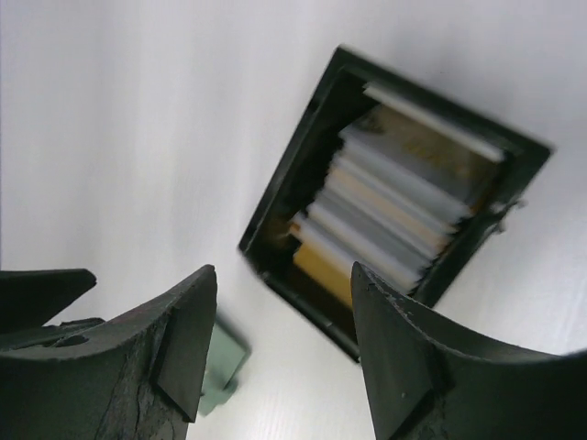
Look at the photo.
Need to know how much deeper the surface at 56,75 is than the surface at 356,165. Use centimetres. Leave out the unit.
24.6
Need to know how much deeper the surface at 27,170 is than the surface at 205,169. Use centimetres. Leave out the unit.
18.2
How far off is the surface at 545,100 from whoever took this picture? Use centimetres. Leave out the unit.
21.3
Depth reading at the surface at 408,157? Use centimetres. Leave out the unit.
21.8
